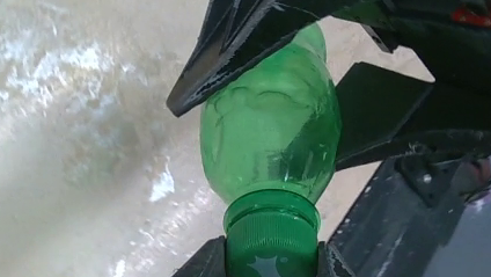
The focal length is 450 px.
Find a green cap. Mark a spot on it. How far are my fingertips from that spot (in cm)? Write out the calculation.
Where the fingertips would meet: at (270, 247), depth ~ 14.8 cm
Green cap: at (271, 226), depth ~ 13.5 cm
Forward = object depth - fingertip depth = 13.5 - 14.8 = -1.3 cm
Right of the fingertips ~ 0.1 cm
Down from the fingertips ~ -0.8 cm
Total distance = sqrt(forward**2 + right**2 + down**2) = sqrt((-1.3)**2 + 0.1**2 + (-0.8)**2) = 1.5 cm
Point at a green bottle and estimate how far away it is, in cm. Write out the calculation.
Pixel: (271, 125)
Opposite edges: (208, 179), (335, 152)
Apparent size = sqrt((335 - 208)**2 + (179 - 152)**2) = 130 px
Physical size ~ 5.1 cm
Depth = focal length * physical size / apparent size = 450 * 5.1 / 130 = 17.7 cm
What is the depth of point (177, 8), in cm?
35.2
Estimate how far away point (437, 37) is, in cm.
15.8
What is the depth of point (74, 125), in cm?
29.7
